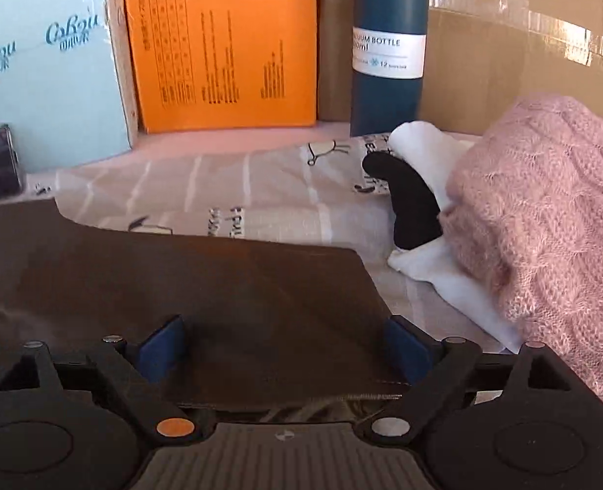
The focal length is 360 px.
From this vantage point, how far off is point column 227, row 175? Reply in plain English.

That's 27.7cm.

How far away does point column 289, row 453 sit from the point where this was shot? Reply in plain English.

About 5.2cm.

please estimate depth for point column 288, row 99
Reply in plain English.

Roughly 36.0cm.

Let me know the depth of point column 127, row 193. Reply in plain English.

Approximately 27.0cm.

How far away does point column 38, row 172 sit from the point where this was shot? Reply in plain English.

Roughly 30.2cm.

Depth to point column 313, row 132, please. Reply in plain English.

It's roughly 36.5cm from the lens.

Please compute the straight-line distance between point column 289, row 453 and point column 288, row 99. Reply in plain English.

Estimated: 35.9cm.

